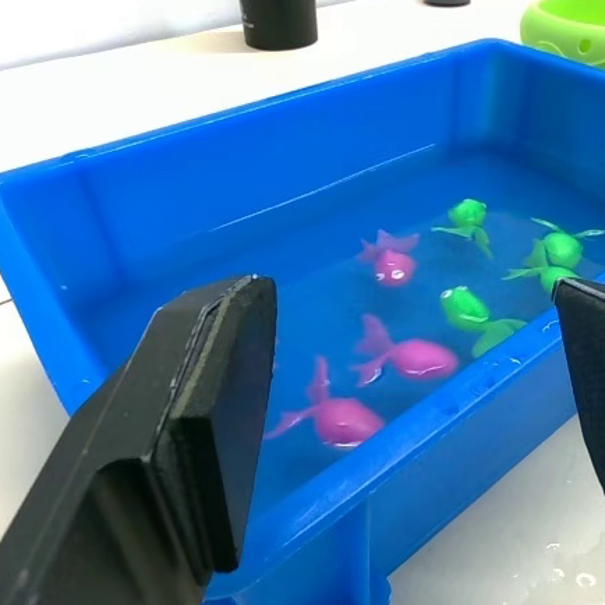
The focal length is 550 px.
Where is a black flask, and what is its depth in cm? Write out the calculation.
Position in the image: (276, 13)
Opposite edges: (242, 18), (315, 14)
Size in the image = √((315 − 242)² + (18 − 14)²) = 73 px
True size ≈ 8.1 cm
Depth = focal length × true size ÷ size in the image = 550 × 8.1 ÷ 73 = 61.0 cm
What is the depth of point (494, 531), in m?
0.181
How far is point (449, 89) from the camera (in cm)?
32.0
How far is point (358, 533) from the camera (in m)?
0.121
